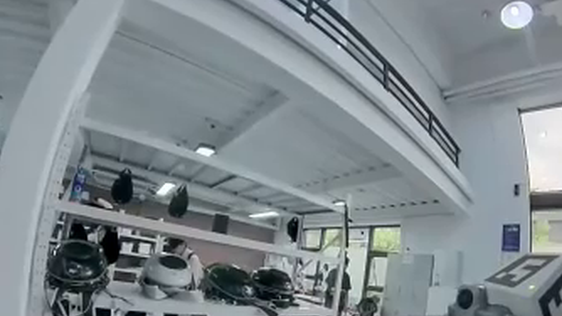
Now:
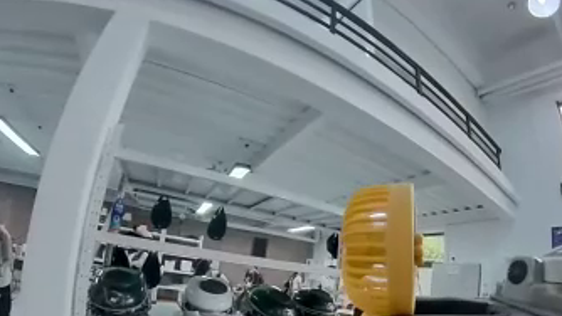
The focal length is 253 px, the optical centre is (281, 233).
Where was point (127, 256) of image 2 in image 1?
[85, 231]
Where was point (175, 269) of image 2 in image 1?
[133, 252]
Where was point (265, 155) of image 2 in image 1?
[230, 137]
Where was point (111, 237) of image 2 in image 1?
[72, 207]
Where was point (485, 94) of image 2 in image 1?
[450, 96]
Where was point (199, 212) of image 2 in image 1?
[160, 194]
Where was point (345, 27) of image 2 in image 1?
[320, 18]
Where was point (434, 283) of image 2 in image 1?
[389, 271]
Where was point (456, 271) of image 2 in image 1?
[410, 261]
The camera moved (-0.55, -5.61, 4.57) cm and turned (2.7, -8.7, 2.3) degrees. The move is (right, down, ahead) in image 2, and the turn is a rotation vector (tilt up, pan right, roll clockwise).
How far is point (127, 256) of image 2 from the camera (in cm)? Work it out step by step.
In image 1: (85, 231)
Lens distortion: too large to triangulate
Depth ≈ 164.6 cm
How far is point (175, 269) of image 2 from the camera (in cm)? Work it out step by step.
In image 1: (133, 252)
Lens distortion: too large to triangulate
Depth ≈ 584.2 cm
